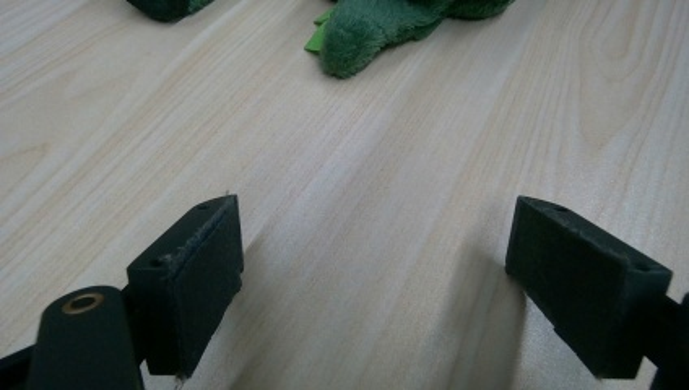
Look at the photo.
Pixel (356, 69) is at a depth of 5.4 in.
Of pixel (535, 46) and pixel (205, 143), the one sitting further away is pixel (535, 46).
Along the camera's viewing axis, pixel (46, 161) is 4.8 in out.
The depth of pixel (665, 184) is 4.6 in.
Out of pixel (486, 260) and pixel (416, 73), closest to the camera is pixel (486, 260).
